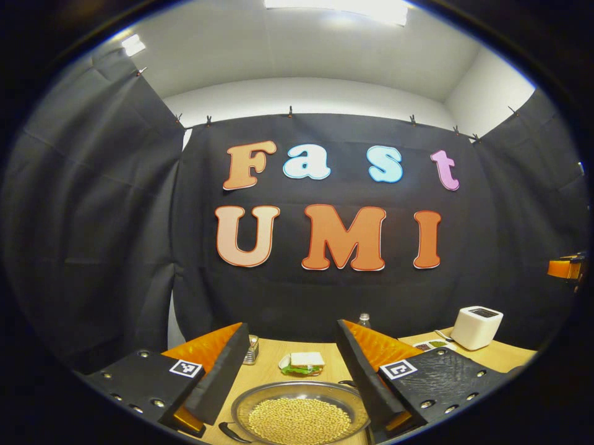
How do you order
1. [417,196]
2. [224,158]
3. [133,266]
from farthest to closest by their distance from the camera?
[224,158], [417,196], [133,266]

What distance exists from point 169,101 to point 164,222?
3.963 ft

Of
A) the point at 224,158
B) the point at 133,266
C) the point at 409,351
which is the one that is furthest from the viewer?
the point at 224,158

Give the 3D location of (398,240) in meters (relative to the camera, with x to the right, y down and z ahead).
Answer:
(0.435, 0.083, 0.763)

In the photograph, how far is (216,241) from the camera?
88.4cm

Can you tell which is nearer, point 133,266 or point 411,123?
point 133,266

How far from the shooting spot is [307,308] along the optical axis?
775 mm

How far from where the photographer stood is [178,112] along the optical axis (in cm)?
104.0

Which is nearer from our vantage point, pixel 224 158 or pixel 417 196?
pixel 417 196

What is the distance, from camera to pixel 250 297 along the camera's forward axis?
81.9 cm

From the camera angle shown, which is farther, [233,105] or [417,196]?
[233,105]

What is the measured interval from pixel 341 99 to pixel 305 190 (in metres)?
0.846

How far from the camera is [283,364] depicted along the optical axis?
474mm

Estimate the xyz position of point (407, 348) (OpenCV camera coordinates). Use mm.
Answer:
(69, 88, 83)

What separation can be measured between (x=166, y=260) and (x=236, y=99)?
3.990 ft

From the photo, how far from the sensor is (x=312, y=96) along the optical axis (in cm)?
106.4

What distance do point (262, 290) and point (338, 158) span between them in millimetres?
790

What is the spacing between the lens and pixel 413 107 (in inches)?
39.92

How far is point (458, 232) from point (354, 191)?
0.562m

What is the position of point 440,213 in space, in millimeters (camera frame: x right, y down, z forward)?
(662, -52, 740)

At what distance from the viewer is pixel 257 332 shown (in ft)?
2.557

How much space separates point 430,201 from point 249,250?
34.55 inches

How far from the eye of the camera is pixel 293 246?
2.764ft
